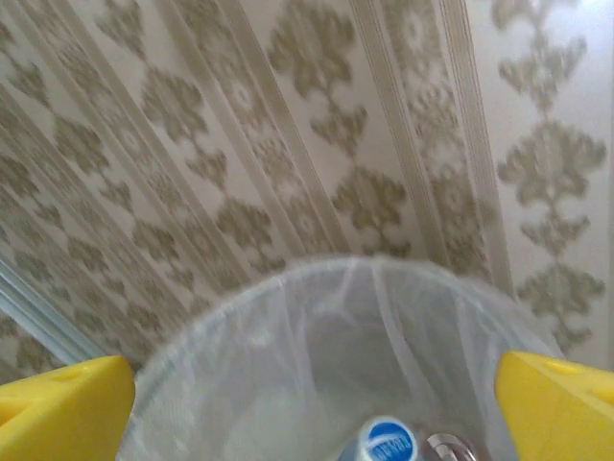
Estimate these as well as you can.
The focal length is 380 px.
The estimated depth of the bag @ (289, 365) from the camera is 13 inches.
